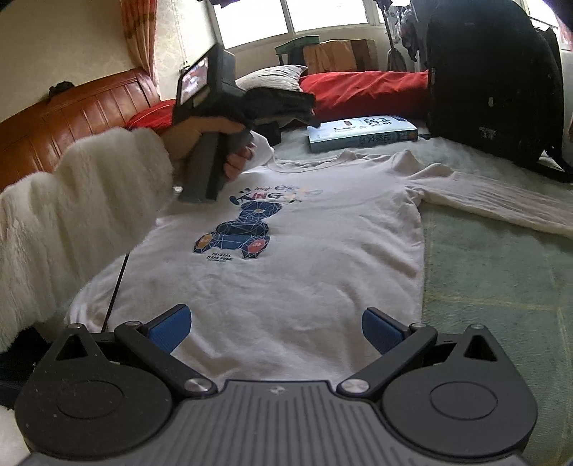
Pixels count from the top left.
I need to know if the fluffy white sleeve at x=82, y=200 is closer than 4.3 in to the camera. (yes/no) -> no
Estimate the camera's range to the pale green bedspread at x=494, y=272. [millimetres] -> roughly 196 mm
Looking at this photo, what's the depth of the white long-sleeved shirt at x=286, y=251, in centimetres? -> roughly 28.6 cm
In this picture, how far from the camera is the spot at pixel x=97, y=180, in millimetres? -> roughly 201 mm
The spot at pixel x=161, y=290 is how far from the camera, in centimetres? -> roughly 27.9 cm
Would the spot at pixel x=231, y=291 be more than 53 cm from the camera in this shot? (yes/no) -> no
